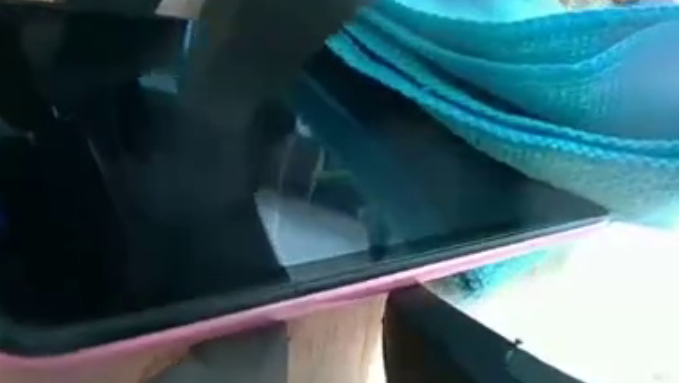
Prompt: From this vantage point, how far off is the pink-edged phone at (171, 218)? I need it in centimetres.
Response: 8.3 cm

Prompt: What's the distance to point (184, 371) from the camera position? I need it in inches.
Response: 2.6 in

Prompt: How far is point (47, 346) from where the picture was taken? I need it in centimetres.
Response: 6.5 cm

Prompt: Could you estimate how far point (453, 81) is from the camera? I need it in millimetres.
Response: 124 mm

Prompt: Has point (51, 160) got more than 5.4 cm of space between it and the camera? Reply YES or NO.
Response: YES

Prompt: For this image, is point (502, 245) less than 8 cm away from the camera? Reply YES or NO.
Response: NO

